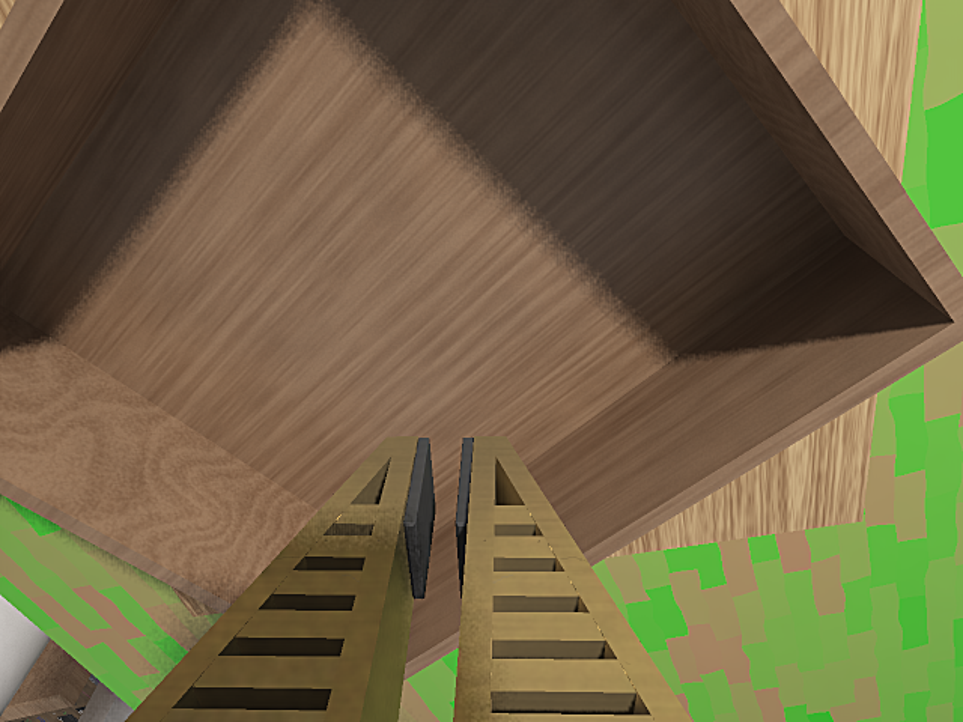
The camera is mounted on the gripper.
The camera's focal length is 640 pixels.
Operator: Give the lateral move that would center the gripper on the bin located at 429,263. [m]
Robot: 0.017 meters to the left
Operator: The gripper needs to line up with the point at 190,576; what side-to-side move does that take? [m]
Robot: 0.101 meters to the left
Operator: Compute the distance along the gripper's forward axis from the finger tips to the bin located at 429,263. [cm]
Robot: 13.5 centimeters
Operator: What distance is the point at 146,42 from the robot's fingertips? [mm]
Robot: 170 millimeters
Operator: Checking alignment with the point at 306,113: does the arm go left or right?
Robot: left
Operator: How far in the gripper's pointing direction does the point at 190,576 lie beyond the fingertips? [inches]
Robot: 2.9 inches
